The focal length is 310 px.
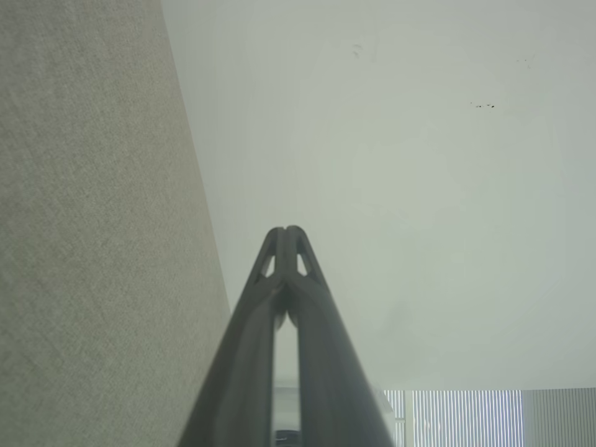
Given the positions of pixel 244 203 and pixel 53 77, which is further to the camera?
pixel 244 203

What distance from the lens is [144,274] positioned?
23.9cm

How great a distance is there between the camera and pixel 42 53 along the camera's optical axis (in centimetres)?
14.4

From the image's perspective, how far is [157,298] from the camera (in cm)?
26.2

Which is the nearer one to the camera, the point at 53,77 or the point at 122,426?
the point at 53,77

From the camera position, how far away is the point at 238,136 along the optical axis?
23.86 inches

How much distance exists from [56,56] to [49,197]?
7.4 cm

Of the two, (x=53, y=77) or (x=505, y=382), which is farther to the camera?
(x=505, y=382)

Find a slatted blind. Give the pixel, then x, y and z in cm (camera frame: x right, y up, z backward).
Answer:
[463,416], at (56.4, -66.1, -102.5)

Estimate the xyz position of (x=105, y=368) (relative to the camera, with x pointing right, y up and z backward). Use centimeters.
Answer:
(-12.7, -9.6, -19.9)

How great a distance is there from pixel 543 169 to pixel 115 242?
767 mm

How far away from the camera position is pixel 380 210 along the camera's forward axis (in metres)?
0.70

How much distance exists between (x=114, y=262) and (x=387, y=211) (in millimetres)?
595

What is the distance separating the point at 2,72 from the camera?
0.12 metres

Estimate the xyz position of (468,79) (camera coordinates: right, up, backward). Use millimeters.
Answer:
(307, 260, -530)

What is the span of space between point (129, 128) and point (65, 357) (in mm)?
153

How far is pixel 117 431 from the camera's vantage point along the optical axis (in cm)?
21.5

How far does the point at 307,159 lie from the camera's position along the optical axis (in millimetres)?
634
